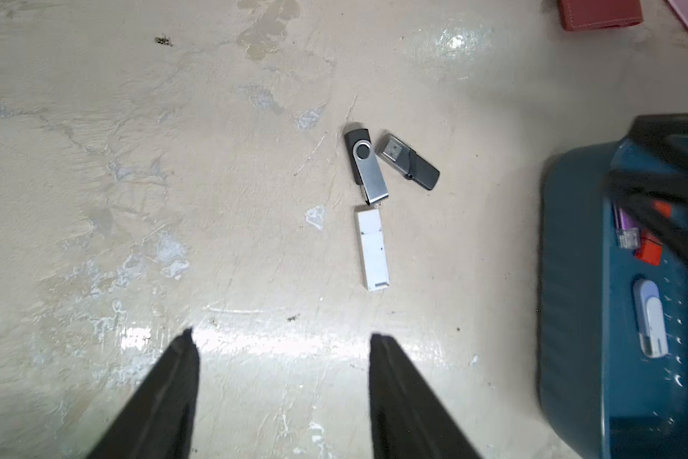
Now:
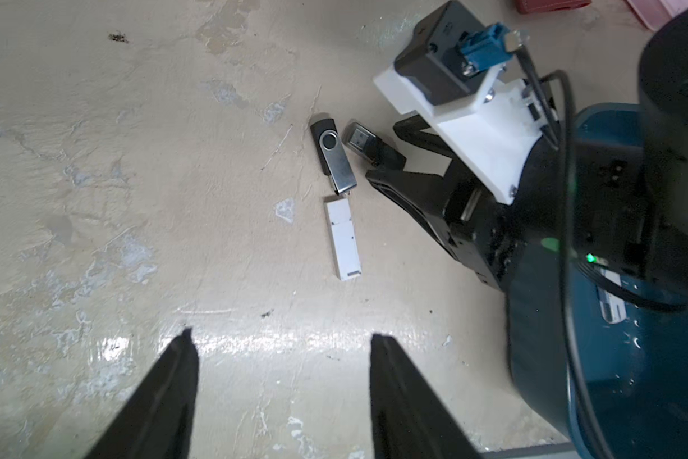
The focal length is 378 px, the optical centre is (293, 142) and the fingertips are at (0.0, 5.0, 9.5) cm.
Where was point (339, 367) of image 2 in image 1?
[362, 377]
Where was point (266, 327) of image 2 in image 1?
[291, 330]
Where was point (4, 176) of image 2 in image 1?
[53, 167]
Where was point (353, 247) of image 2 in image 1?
[382, 258]
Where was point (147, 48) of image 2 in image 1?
[190, 52]
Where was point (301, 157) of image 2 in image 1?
[334, 165]
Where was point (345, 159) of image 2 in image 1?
[378, 169]
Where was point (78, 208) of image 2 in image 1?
[119, 202]
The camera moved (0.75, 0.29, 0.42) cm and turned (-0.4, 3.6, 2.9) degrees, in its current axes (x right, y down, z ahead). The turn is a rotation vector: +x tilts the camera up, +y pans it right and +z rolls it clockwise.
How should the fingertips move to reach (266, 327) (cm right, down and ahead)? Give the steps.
In image 1: (291, 330)
Lens distortion: small
With the camera's turn undone = (291, 330) rotated by (0.4, -3.6, -2.9) degrees = (277, 327)
Disparity in x = 277 − 266 = 11 px
Pixels from centre = 277 − 293 = -16 px
Depth = (focal length × move right − pixels from centre × move ahead) / disparity = (378 × 0.75 − (-16) × 0.42) / 11 = (283.5 − (-6.72)) / 11 = 290.22 / 11 = 26.4 cm
Right of the camera ≈ -1.9 cm
Down from the camera ≈ 12.1 cm
Offset = (right, down, depth) − fingertips = (-1.9, 12.1, 26.4) − (0.0, 5.0, 9.5) = (-1.9, 7.1, 16.9) cm
Between the fingers? no
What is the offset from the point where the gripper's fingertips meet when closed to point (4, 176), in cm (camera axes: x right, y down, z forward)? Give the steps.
In image 1: (53, 167)
Lens distortion: small
With the camera's turn undone = (53, 167) rotated by (0.4, -3.6, -2.9) degrees = (20, 179)
Disparity in x = 20 − 4 = 16 px
Pixels from centre = 20 − 293 = -273 px
Depth = (focal length × move right − pixels from centre × move ahead) / disparity = (378 × 0.75 − (-273) × 0.42) / 16 = (283.5 − (-114.66)) / 16 = 398.16 / 16 = 24.9 cm
Right of the camera = (x − centre x) × depth / focal length = (4 − 293) × 24.9 / 378 = -19.0 cm
Down from the camera = (y − centre y) × depth / focal length = (176 − 142) × 24.9 / 378 = 2.2 cm
Offset = (right, down, depth) − fingertips = (-19.0, 2.2, 24.9) − (0.0, 5.0, 9.5) = (-19.0, -2.8, 15.4) cm
Between the fingers? no
